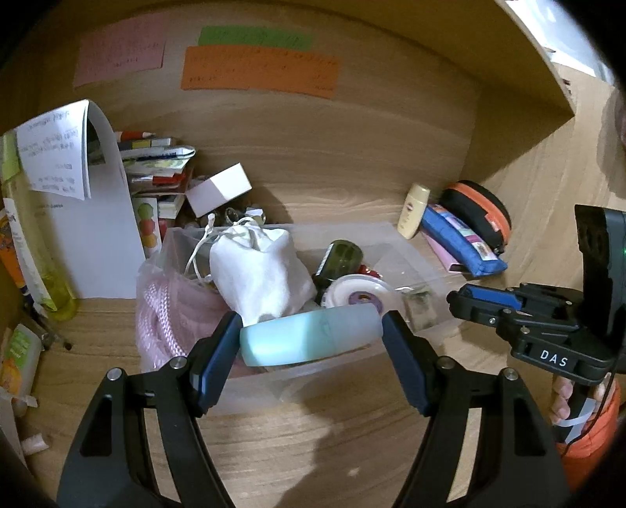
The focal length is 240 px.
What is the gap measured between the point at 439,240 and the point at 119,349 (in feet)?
1.54

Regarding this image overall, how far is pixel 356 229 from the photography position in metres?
0.28

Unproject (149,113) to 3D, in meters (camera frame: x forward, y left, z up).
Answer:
(0.214, 0.207, 0.177)

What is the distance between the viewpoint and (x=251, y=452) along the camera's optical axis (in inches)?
4.97

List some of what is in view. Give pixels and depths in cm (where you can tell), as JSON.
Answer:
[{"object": "white pouch", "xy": [258, 270], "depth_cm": 15.6}, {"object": "pale blue bottle", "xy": [309, 338], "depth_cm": 10.7}, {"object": "green bottle", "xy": [342, 258], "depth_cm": 25.0}, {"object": "clear bin", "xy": [409, 263]}, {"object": "round white tub", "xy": [358, 293], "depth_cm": 19.2}]

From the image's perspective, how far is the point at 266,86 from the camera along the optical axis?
250 mm

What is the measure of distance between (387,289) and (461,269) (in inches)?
9.16

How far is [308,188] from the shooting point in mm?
358

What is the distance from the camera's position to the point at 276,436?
0.14 m

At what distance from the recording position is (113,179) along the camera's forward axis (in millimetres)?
142

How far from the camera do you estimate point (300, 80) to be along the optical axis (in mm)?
257

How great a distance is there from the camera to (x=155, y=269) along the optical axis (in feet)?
0.41

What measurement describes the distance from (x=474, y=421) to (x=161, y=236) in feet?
1.21

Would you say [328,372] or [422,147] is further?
[422,147]

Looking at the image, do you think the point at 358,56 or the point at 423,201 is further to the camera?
the point at 423,201

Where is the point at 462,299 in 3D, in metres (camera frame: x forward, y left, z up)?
(0.158, -0.116, -0.037)

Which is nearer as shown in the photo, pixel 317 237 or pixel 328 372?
pixel 328 372

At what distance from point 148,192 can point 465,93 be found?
529mm
